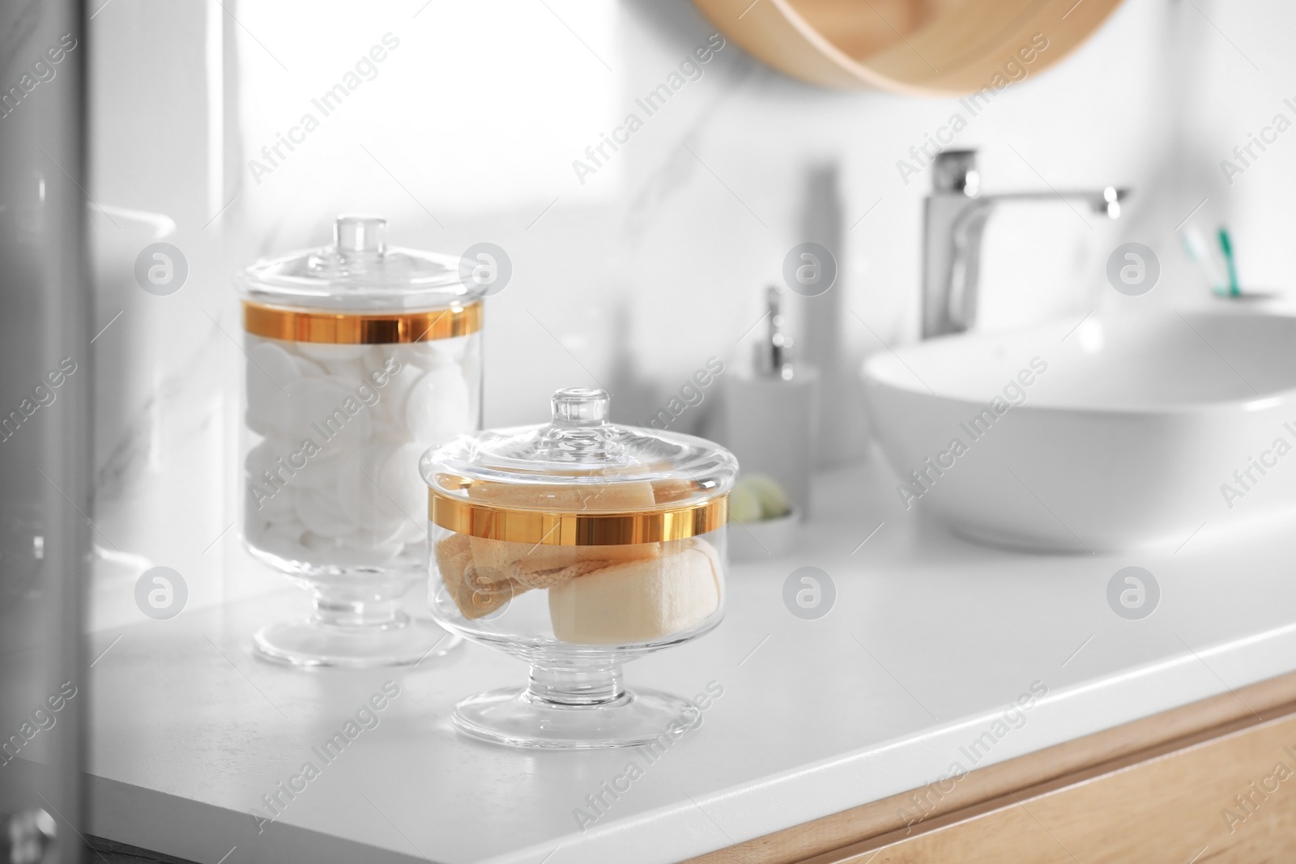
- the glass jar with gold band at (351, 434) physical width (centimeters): 12
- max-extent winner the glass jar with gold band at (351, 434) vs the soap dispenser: glass jar with gold band
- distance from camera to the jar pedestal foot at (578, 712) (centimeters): 103
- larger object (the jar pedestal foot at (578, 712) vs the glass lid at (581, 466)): glass lid
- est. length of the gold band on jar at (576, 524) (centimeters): 14
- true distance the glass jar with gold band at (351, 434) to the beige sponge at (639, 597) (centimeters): 20
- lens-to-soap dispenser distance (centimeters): 143
